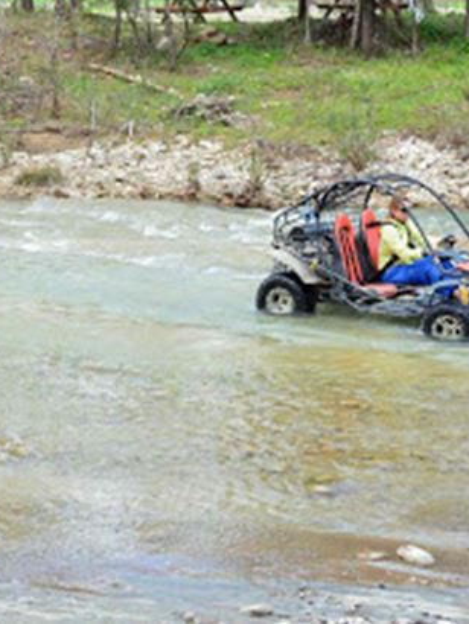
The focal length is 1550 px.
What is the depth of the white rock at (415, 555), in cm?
765.2
